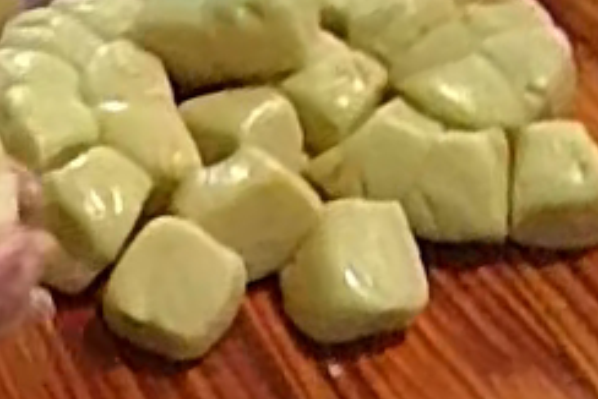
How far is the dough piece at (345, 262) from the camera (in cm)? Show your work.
Endpoints: (279, 274), (426, 274)
Actual size ≈ 6.9 cm
Size in the image = 426 - 279 = 147 px
Focal length ≈ 1400 px
Depth = focal length · actual size / size in the image = 1400 · 6.9 / 147 = 65.7 cm
